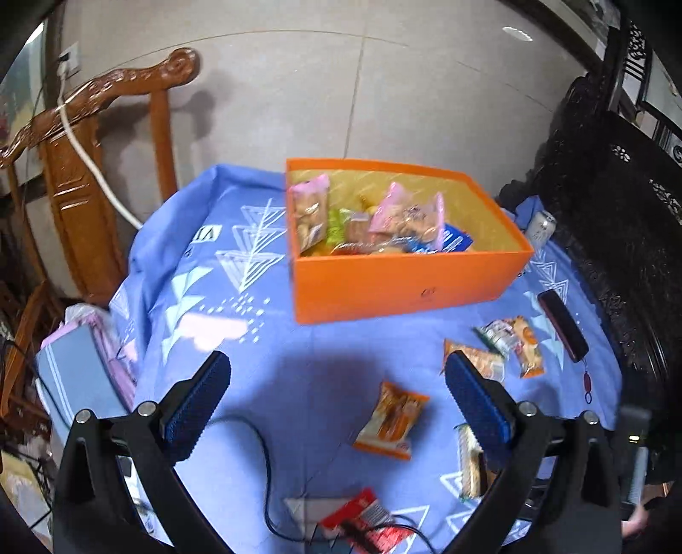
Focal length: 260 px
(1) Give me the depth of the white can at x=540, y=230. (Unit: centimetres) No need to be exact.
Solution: 47
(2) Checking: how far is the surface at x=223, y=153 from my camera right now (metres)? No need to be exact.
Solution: 0.47
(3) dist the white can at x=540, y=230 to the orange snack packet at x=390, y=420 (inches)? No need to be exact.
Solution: 22
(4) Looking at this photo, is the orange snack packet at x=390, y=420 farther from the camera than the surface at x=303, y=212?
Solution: No.
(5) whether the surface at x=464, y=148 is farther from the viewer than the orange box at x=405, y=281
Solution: Yes.
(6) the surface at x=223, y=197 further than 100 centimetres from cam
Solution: No.
